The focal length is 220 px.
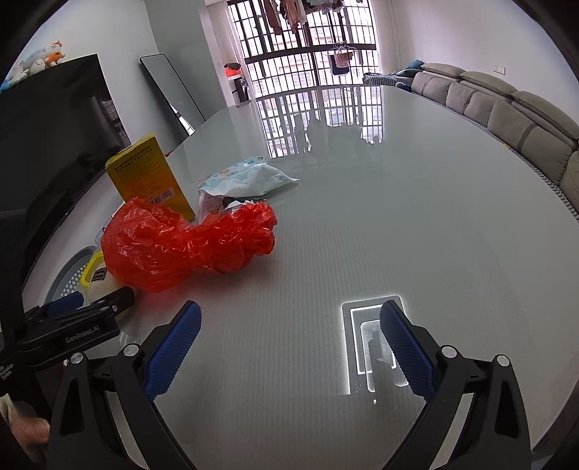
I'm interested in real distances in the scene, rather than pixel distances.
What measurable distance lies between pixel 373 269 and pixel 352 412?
4.30 inches

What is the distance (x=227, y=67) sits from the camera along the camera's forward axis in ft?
7.38

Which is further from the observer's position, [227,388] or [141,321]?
[141,321]

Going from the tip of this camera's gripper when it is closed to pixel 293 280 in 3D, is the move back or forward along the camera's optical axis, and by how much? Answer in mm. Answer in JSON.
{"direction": "forward", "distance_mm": 49}

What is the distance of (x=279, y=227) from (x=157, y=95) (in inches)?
87.07

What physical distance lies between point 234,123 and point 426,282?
0.67m

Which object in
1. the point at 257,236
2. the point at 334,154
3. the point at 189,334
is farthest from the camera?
the point at 334,154

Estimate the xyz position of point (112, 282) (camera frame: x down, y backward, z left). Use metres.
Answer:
(0.035, -0.162, 0.172)

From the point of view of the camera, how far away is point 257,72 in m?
2.90

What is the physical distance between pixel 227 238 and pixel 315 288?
0.08m

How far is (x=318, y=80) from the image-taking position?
3.05 m

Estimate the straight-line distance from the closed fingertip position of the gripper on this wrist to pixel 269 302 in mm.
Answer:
43

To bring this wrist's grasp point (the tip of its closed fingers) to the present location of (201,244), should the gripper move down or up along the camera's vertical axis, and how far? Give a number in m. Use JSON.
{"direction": "up", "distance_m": 0.038}

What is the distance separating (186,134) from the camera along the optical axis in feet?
5.46

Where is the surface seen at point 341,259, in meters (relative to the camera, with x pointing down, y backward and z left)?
(0.011, -0.183, -0.043)

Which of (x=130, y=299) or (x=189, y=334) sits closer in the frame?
(x=189, y=334)

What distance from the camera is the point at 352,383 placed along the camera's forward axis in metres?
0.12

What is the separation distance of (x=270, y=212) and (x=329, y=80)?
13.395 feet

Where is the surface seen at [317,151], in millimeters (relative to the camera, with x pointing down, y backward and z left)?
(-151, -330, -42)

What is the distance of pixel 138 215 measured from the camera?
0.504 feet

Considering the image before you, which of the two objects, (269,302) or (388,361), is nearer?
(388,361)

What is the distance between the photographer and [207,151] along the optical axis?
45.5 centimetres

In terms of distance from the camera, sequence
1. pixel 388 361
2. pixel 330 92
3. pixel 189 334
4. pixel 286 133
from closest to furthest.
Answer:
pixel 189 334
pixel 388 361
pixel 286 133
pixel 330 92

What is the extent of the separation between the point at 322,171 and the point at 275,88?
390.1 cm

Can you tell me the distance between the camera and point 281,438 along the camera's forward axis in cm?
9.9

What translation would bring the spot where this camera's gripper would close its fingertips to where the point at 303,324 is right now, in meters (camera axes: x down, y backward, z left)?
(0.018, -0.022, -0.008)

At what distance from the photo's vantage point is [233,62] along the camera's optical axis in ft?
7.81
